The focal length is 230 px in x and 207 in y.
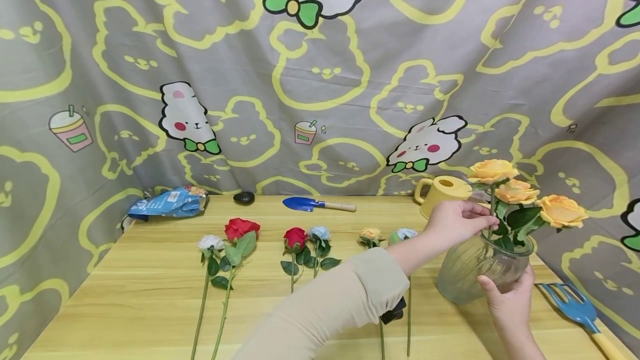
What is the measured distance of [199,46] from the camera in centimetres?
42.8

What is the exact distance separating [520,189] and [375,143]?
316 mm

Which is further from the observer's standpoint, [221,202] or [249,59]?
[221,202]

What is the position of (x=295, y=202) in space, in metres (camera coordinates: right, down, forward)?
(-0.073, 0.070, 0.682)

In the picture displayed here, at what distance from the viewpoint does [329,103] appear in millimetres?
528

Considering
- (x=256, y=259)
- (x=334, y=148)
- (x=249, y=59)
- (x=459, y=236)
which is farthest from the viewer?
(x=334, y=148)

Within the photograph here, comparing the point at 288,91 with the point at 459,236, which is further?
the point at 288,91

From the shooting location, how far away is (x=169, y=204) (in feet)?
1.917

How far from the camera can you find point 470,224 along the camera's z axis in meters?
0.318

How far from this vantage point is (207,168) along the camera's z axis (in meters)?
0.637

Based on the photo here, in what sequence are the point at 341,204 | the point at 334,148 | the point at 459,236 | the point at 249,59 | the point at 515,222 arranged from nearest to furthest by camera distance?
the point at 459,236 < the point at 515,222 < the point at 249,59 < the point at 334,148 < the point at 341,204

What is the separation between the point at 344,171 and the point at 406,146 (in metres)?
0.180

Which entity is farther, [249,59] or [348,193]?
[348,193]

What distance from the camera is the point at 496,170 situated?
0.310 metres

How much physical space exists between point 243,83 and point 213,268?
43.5 centimetres

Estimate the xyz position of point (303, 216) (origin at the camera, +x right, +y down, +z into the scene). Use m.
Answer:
(-0.044, 0.108, 0.633)

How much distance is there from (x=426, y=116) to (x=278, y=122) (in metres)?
0.351

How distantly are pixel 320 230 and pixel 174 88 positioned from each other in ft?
1.536

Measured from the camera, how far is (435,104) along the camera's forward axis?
527mm

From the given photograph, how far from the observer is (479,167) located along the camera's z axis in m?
0.330

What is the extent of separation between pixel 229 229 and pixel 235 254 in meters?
0.073

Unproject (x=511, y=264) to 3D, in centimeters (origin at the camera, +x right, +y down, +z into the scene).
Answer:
(28.9, 14.1, 35.2)

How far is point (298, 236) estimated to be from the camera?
0.523 metres
